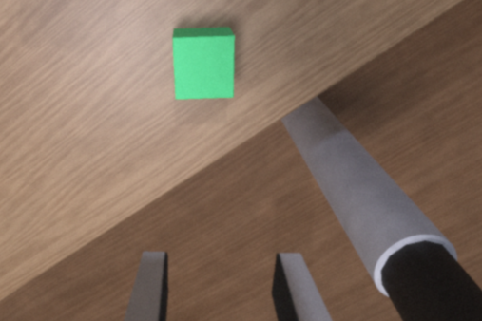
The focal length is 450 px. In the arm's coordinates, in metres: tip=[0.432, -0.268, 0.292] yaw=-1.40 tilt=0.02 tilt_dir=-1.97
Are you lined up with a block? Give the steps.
Block: pixel (203, 63)
Where the gripper would land: (199, 79)
Gap right in the picture: about 0.003 m
Gap up in the picture: about 0.013 m
Picture right, in the arm's axes = (cos(yaw), sin(yaw)) = (cos(-1.40), sin(-1.40)) = (0.170, -0.985)
Picture up, in the arm's axes = (-sin(yaw), cos(yaw)) = (0.985, 0.170)
Move = gap right * picture right + gap up * picture up = 0.003 * (0.170, -0.985) + 0.013 * (0.985, 0.170) = (0.013, -0.001) m
Target = tip + move = (0.432, -0.268) + (0.013, -0.001) = (0.445, -0.269) m
Length of the move = sqrt(0.013^2 + (-0.001)^2) = 0.013 m
Lined up (within 0.02 m)? 0.013 < 0.02, so yes
